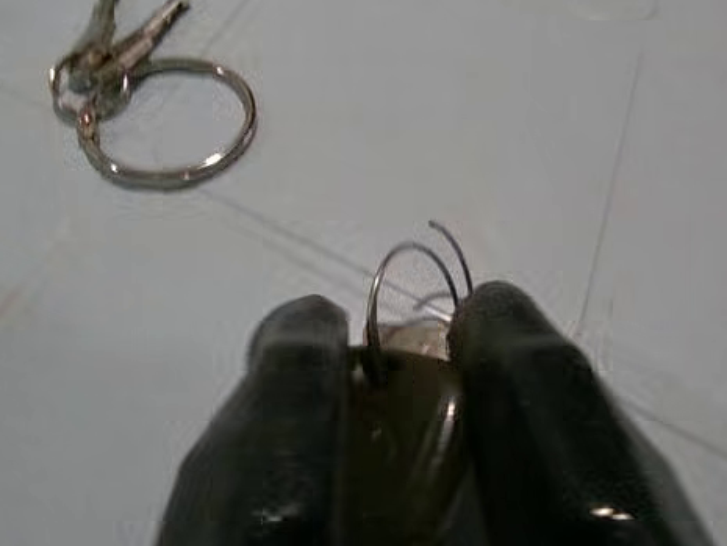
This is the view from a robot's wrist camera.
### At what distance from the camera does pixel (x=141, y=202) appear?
Approx. 14.0 cm.

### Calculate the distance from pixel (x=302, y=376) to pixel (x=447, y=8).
Approx. 13.9 cm.

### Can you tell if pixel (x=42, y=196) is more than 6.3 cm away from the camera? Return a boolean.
True

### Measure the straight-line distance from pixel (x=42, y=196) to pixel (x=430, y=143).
Approx. 8.8 cm.

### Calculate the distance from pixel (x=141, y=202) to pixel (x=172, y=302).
Approx. 2.8 cm.

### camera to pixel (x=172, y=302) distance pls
Approx. 12.6 cm.

